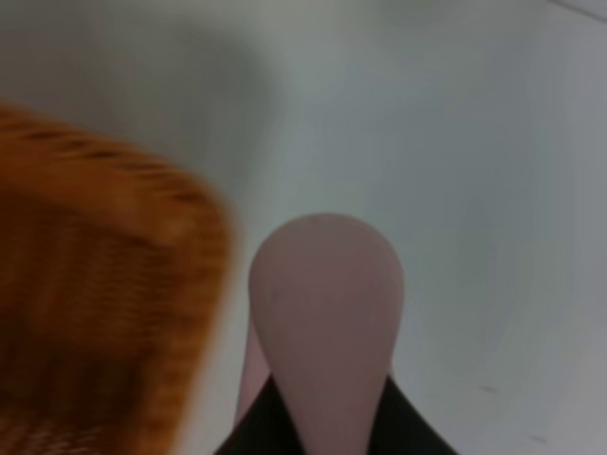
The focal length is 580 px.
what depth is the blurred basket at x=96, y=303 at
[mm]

332 mm

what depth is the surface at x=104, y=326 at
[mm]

332 mm

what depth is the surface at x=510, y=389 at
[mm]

349 mm

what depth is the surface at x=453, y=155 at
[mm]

350 mm

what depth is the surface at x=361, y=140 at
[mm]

347 mm

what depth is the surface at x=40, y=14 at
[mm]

335 mm

